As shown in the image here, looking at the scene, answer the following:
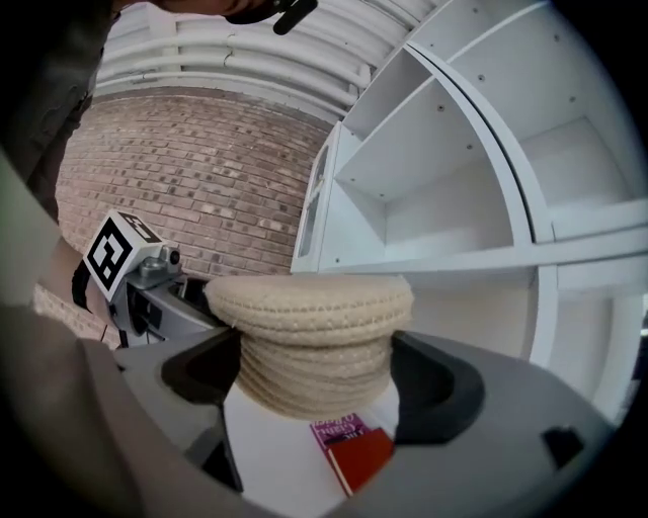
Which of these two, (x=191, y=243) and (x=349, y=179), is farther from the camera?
(x=191, y=243)

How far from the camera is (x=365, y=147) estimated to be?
0.321 m

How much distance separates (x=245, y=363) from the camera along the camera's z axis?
7.6cm

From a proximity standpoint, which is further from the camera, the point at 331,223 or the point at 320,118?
the point at 320,118

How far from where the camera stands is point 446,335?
0.325 meters

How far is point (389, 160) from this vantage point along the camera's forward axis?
1.128 ft

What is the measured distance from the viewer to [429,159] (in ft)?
0.986

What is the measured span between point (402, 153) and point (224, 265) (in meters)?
0.825

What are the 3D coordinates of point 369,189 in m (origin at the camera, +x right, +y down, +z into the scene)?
(0.168, -0.239, 0.489)

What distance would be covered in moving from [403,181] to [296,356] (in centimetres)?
52.3

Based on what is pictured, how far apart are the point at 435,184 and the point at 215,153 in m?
1.073

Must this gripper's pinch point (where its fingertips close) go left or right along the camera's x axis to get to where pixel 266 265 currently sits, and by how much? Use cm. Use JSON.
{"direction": "left", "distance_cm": 26.9}

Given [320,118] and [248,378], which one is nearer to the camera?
[248,378]

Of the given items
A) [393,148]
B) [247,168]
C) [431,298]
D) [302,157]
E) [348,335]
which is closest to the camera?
[348,335]

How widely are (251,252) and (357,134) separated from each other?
746 millimetres

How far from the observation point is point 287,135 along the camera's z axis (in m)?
0.861

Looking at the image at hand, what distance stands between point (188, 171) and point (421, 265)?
1071 millimetres

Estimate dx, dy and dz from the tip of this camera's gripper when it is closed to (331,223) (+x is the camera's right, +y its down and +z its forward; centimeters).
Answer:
(4.0, -15.9, 34.0)

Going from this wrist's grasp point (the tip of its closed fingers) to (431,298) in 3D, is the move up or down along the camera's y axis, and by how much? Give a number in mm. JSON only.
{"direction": "down", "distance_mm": 69}

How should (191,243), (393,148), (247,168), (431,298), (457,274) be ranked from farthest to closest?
(247,168) → (191,243) → (431,298) → (393,148) → (457,274)

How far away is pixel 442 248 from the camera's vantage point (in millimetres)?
331

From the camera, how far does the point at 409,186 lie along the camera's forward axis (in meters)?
0.424

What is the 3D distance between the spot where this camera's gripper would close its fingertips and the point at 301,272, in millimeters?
414

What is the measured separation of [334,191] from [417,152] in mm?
261

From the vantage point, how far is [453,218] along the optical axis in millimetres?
311

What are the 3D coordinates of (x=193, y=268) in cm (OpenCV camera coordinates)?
(-61.3, 4.8, 61.7)

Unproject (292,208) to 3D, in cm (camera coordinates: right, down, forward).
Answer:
(-16.1, -28.4, 83.9)
